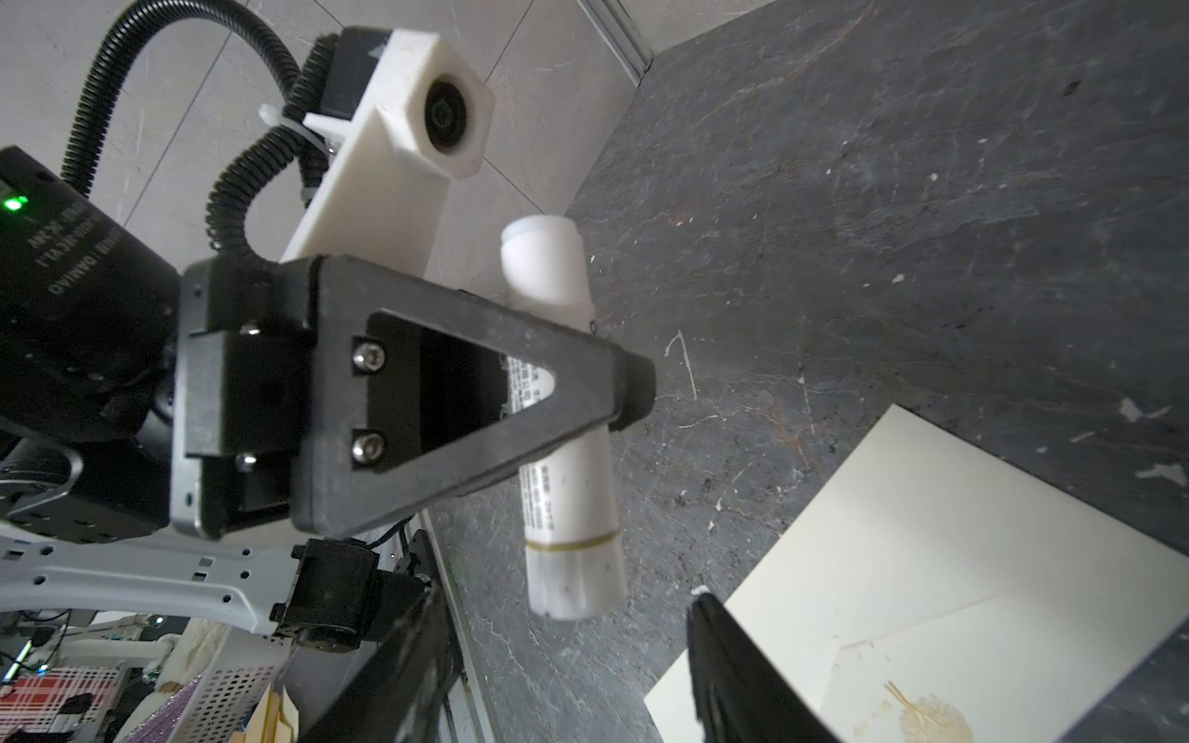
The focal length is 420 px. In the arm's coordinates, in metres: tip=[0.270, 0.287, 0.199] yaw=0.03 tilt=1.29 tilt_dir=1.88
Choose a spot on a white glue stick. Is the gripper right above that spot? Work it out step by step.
White glue stick: pixel (567, 483)
Spot straight below the gripper: (569, 611)
Offset right in the picture ≈ 0.010 m
Offset up in the picture ≈ 0.023 m
Picture right, in the arm's axes = (cos(yaw), sin(yaw)) = (cos(0.03), sin(0.03)) = (1.000, 0.030)
Picture up, in the arm's axes = (-sin(yaw), cos(yaw)) = (-0.030, 1.000)
Move = offset right × picture right + offset up × picture up = 0.010 × (1.000, 0.030) + 0.023 × (-0.030, 1.000) = (0.009, 0.023) m
Goal = tip + move = (0.270, 0.287) + (0.009, 0.023) = (0.279, 0.310) m
Length of the move = √(0.009² + 0.023²) = 0.025 m
Lined up (within 0.02 m)? 0.025 ≥ 0.02, so no
